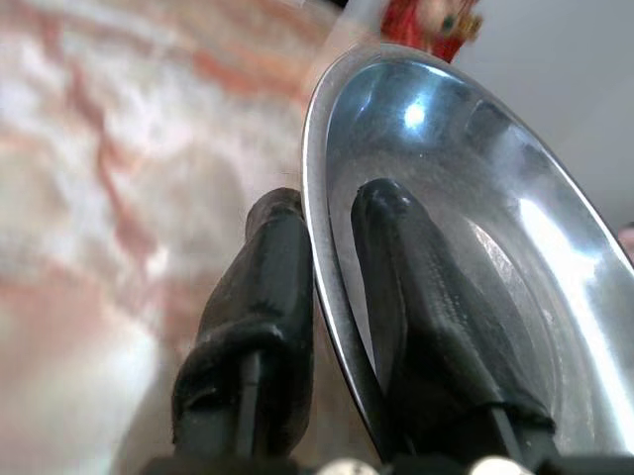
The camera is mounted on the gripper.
Looking at this photo, is the surface at column 168, row 281 farther from the camera than the surface at column 603, row 366?
No.

Looking at this photo, is the surface at column 386, row 386 farther from the camera than the surface at column 620, row 391?
No.

Looking at this photo, is the surface at column 105, row 271 farther from the camera than the surface at column 129, row 182?
No.

For this image, determine the depth of the surface at column 369, row 76. (Unit: cm)
13.6 centimetres.

Judging from the image, how far is the surface at column 369, row 76 from the surface at column 105, row 271? (Unit: cm)
11.2 centimetres.

Taking depth into account, what's the distance between the surface at column 129, row 182 and the surface at column 620, row 391? (Unit: cm)
22.3 centimetres.

